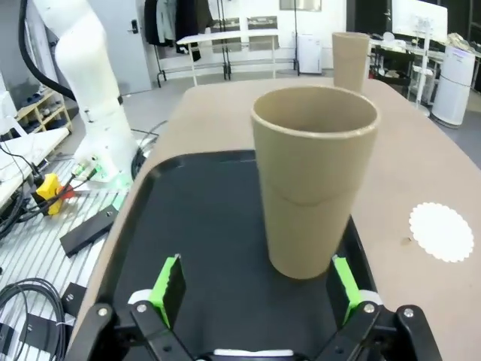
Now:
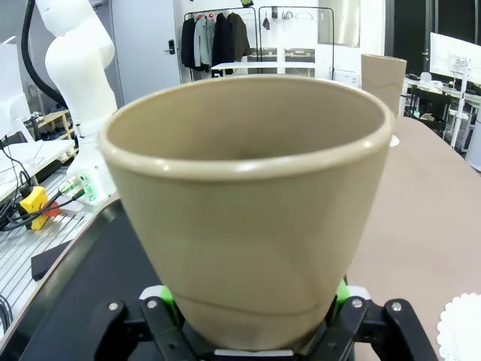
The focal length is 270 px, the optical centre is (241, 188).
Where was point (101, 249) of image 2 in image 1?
[155, 203]
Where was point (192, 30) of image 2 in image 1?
[153, 7]
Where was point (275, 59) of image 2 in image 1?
[238, 28]
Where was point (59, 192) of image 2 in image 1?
[73, 175]
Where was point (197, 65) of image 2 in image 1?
[161, 41]
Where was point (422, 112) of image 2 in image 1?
[386, 69]
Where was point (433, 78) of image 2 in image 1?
[396, 38]
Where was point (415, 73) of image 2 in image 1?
[378, 33]
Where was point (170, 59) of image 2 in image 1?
[134, 38]
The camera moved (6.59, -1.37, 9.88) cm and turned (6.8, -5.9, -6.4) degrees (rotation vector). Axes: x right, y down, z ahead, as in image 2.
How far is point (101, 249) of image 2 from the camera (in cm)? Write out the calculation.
In image 1: (155, 203)
Lens distortion: too large to triangulate
Estimated depth ≈ 25.5 cm
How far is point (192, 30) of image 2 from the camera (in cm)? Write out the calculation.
In image 1: (153, 7)
Lens distortion: too large to triangulate
Estimated depth ≈ 319.9 cm
